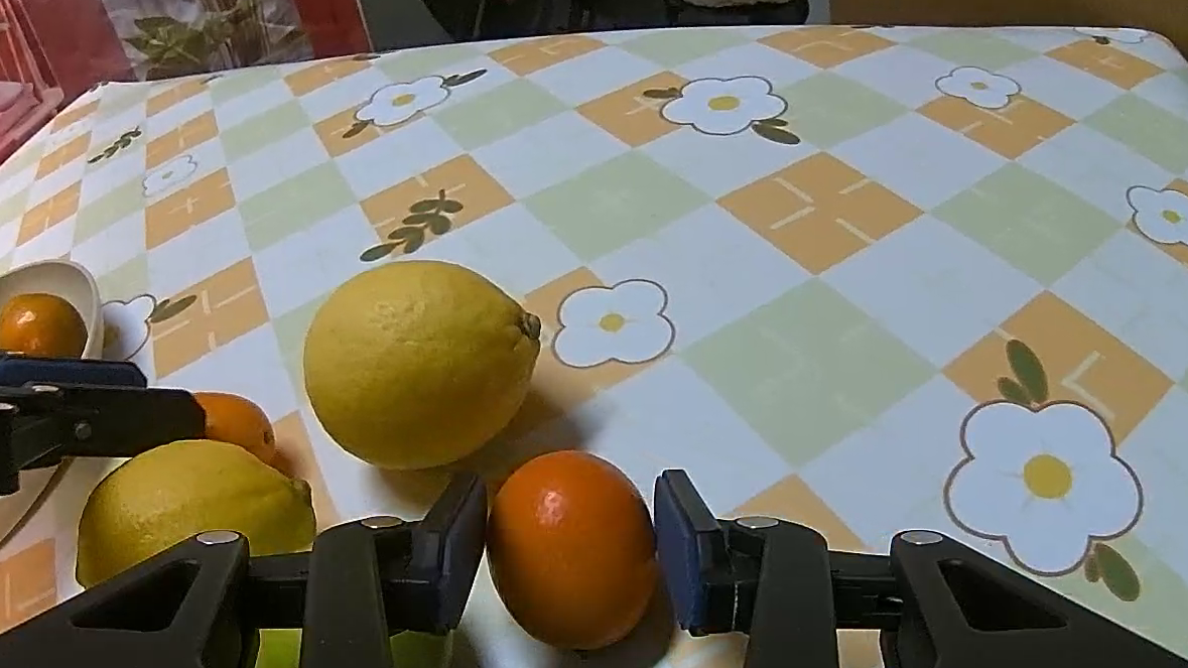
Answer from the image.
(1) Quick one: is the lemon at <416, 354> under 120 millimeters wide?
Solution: yep
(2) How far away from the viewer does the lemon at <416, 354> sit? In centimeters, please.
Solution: I'd say 18.0 centimeters.
